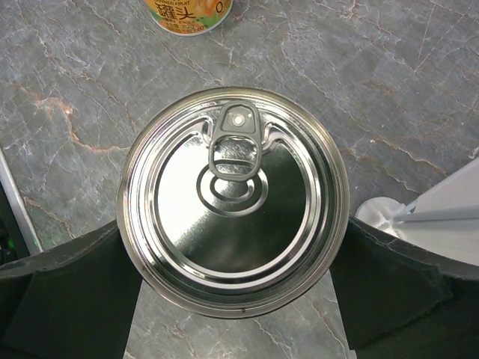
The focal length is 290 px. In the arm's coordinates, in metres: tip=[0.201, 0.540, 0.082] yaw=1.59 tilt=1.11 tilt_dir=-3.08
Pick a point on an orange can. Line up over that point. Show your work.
Orange can: at (188, 18)
Where the gripper would land: (235, 213)
Gap right in the image ≈ -0.040 m
Gap up in the image ≈ 0.155 m
Image right, in the arm's axes = (cos(yaw), sin(yaw)) = (cos(1.59), sin(1.59)) = (-0.019, 1.000)
Image up, in the arm's axes = (-sin(yaw), cos(yaw)) = (-1.000, -0.019)
Move = gap right × image right + gap up × image up = -0.040 × (-0.019, 1.000) + 0.155 × (-1.000, -0.019) = (-0.154, -0.043) m
Goal = tip + move = (0.201, 0.540) + (-0.154, -0.043) = (0.047, 0.497) m
Length of the move = √((-0.154)² + (-0.043)²) = 0.160 m
Lined up before moving (within 0.02 m)? 0.160 ≥ 0.02, so no
